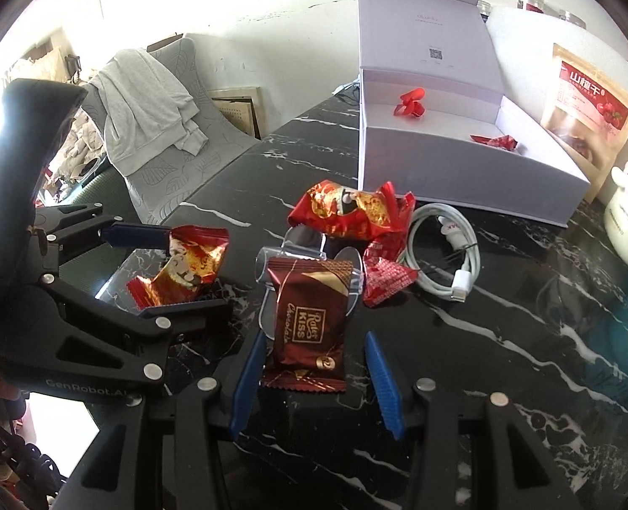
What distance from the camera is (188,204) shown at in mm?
215

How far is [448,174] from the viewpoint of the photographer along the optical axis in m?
0.167

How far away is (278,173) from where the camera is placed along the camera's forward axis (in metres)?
0.228

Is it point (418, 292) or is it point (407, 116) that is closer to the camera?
point (418, 292)

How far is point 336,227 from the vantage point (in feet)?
0.502

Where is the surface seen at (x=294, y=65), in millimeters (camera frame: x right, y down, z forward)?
(-60, -572, 625)

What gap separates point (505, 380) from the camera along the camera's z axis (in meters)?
0.103

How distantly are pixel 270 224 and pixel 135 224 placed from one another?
0.101 meters

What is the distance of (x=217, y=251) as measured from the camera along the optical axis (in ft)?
0.472

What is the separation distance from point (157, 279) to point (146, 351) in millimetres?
54

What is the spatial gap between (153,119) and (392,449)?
2.889 ft

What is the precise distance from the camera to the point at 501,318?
12.6 cm

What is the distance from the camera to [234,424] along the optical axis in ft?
0.198

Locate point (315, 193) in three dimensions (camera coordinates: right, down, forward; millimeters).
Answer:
(1, -38, 157)

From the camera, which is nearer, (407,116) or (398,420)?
(398,420)

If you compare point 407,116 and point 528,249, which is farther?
point 407,116

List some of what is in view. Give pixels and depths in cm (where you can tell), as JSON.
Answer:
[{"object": "coiled white cable", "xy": [446, 248]}, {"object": "brown chocolate packet", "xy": [305, 323], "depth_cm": 11.9}, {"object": "clear plastic stand", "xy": [308, 252]}, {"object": "open white box", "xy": [443, 172], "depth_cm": 16.7}, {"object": "snack pouch", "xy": [586, 113]}]

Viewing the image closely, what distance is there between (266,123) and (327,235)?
0.864 meters
